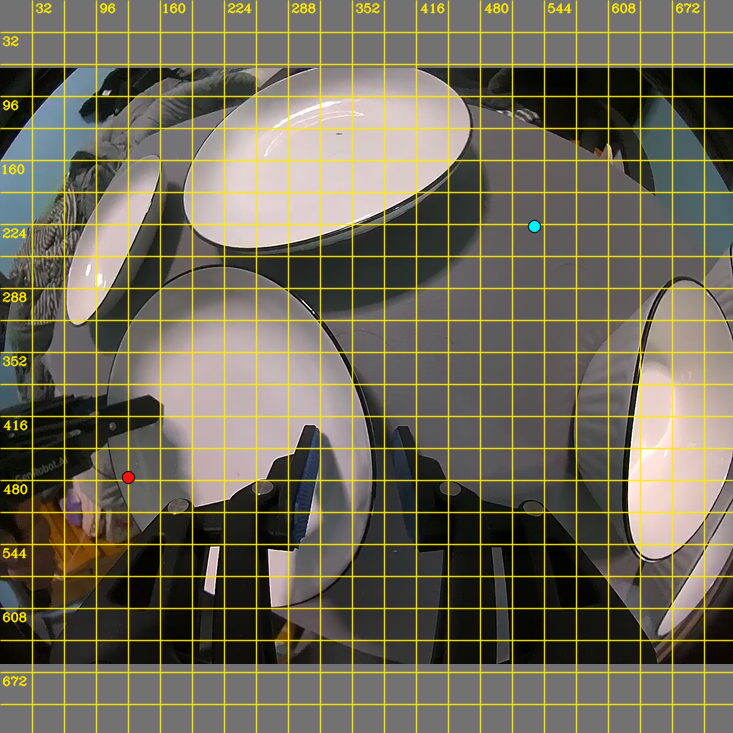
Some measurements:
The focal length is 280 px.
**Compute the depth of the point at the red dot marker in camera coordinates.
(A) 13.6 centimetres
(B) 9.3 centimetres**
(A) 13.6 centimetres

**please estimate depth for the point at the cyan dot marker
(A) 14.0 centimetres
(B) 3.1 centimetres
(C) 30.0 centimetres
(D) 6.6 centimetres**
(A) 14.0 centimetres

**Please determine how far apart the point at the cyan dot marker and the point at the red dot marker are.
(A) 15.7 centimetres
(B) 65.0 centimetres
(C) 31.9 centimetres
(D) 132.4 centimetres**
(C) 31.9 centimetres

